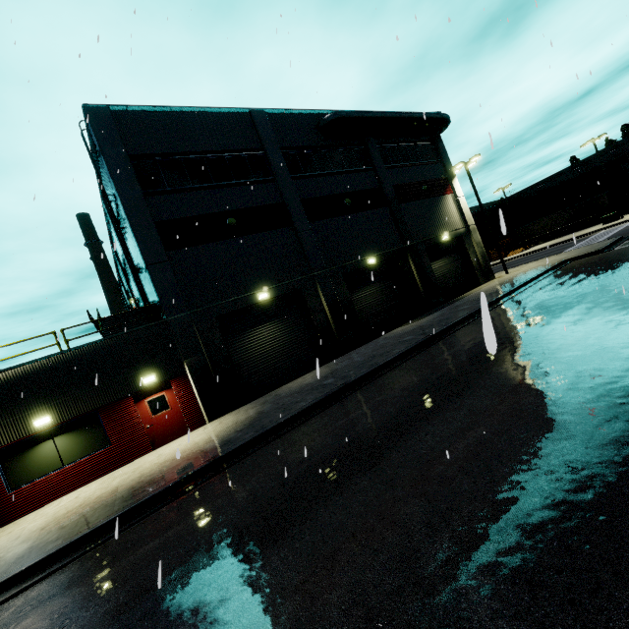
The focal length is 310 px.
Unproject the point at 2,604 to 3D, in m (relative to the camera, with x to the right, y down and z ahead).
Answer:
(-6.09, 5.67, 6.14)

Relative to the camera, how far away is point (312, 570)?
407cm

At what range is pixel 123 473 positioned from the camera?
11.1 metres

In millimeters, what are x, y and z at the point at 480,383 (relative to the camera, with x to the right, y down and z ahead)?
(4066, 1701, 7723)

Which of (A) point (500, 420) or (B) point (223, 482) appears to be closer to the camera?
(A) point (500, 420)

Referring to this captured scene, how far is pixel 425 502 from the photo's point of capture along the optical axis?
4.49 m

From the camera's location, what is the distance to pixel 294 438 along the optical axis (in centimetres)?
885

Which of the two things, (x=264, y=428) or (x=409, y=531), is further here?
(x=264, y=428)

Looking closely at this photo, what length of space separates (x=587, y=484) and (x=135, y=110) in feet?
65.7

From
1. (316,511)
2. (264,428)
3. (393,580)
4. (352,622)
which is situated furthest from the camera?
(264,428)

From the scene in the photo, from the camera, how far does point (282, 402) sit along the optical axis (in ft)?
40.7

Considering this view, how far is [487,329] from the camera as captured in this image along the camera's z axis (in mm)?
926

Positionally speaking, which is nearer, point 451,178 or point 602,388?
point 602,388

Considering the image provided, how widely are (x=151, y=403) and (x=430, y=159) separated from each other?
1037 inches

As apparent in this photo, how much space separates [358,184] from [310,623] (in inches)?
852

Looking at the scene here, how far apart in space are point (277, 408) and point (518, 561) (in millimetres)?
9314

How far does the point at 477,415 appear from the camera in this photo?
631 centimetres

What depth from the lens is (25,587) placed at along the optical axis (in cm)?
635

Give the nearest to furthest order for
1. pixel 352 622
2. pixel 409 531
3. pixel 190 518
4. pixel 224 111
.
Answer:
pixel 352 622 < pixel 409 531 < pixel 190 518 < pixel 224 111

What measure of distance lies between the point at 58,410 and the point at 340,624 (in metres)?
12.8

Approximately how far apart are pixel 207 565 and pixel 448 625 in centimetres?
375

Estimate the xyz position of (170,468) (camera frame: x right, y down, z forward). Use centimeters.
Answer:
(-441, 471, 962)

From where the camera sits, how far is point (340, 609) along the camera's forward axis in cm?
341
